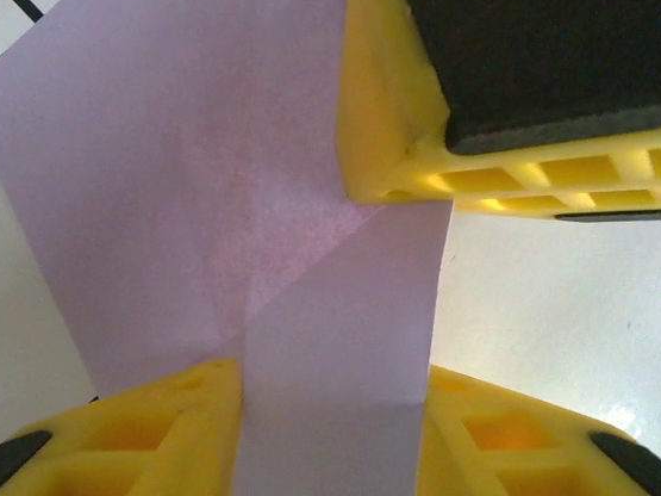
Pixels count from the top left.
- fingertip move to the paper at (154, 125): left by 4.4 centimeters, up by 3.7 centimeters and forward by 5.4 centimeters
